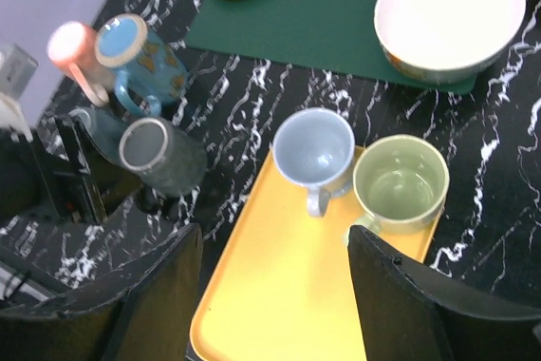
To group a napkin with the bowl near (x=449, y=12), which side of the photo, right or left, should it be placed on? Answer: right
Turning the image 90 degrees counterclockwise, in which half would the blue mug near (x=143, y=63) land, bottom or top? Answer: bottom
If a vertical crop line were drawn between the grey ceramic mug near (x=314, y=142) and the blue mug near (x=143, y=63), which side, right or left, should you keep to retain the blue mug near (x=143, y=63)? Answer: left
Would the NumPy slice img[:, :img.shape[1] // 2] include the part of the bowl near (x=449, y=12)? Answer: no
